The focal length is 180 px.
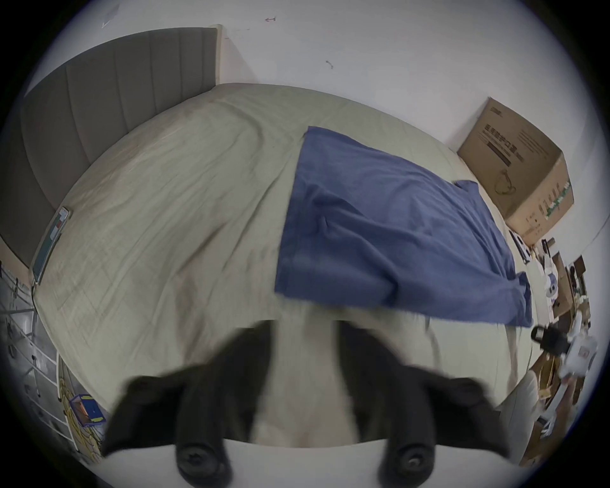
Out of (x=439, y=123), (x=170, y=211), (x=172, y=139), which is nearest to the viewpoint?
(x=170, y=211)

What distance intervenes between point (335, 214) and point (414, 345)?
184 millimetres

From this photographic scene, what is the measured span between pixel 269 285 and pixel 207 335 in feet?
0.241

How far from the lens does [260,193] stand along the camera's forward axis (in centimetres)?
22.3

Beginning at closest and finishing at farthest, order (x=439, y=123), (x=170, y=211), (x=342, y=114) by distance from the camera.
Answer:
(x=170, y=211) → (x=342, y=114) → (x=439, y=123)

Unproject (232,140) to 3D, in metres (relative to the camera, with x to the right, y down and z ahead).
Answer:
(-0.139, -0.199, 0.288)

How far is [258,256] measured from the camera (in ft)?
0.581

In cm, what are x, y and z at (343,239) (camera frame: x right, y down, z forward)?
(4.4, -0.7, 20.4)

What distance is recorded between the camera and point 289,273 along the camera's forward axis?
0.173m

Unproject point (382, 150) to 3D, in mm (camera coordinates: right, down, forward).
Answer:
(190, -234, 383)

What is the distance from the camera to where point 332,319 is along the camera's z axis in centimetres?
15.9

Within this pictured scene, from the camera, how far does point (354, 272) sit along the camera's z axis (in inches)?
7.31

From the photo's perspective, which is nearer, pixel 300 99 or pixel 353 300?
pixel 353 300

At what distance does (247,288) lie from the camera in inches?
6.25

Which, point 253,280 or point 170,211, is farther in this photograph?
point 170,211

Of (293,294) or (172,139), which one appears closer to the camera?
(293,294)

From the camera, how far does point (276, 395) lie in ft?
0.373

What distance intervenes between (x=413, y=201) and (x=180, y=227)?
0.366 m

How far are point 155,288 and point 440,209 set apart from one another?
1.566ft

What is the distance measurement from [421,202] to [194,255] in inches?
14.69

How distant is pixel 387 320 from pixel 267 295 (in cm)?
12.6

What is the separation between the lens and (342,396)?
121 millimetres

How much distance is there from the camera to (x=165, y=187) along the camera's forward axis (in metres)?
0.203
